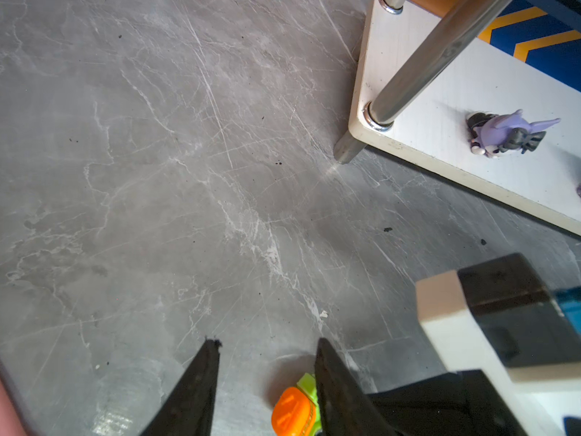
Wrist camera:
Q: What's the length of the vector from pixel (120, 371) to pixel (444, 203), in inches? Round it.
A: 14 in
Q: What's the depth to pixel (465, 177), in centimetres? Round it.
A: 25 cm.
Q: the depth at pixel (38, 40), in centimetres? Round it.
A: The camera is 21 cm from pixel (38, 40).
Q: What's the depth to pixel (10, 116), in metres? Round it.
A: Roughly 0.19 m.
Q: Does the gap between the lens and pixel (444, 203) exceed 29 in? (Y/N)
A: N
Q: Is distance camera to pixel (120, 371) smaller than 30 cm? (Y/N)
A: Y
